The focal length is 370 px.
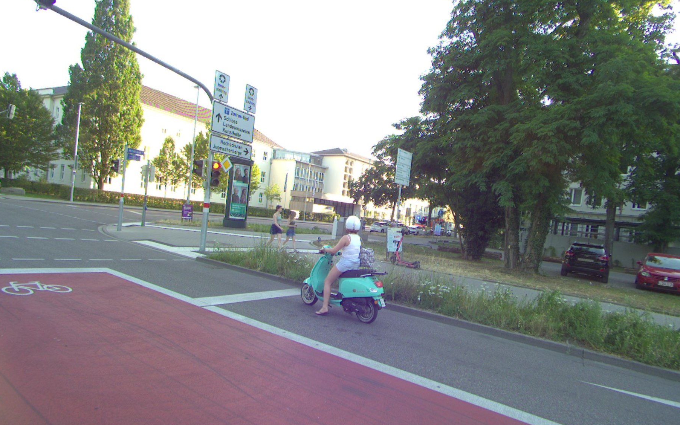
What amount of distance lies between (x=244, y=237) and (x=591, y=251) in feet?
53.5

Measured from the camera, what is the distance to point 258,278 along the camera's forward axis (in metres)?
9.25

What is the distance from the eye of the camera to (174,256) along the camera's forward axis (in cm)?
1135

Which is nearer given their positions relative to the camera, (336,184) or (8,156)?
(8,156)

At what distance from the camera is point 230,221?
2405cm

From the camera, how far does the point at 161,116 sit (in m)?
55.9

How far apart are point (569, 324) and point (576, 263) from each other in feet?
39.9

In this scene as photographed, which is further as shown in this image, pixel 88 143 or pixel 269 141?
pixel 269 141

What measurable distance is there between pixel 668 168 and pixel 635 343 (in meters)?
28.2

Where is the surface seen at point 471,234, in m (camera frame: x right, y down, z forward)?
(7.12, 1.13, 20.18)

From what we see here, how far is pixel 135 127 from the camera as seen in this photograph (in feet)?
128

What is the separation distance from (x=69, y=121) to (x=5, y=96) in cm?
589

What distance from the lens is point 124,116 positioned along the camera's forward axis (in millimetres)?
38190

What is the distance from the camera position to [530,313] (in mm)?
6968

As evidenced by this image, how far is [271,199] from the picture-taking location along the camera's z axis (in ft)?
203

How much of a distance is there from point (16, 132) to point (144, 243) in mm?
33477

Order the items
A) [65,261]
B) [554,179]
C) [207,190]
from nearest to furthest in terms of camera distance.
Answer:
[65,261] < [554,179] < [207,190]

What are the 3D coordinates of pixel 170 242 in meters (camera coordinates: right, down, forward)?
(-6.44, 1.10, 14.09)

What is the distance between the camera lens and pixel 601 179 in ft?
41.1

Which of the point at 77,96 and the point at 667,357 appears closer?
the point at 667,357

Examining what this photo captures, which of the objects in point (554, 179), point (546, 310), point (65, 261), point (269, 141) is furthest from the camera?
point (269, 141)

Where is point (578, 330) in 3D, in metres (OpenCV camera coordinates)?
(4.11, 1.97, 6.34)

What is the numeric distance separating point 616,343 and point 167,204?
42.9 meters
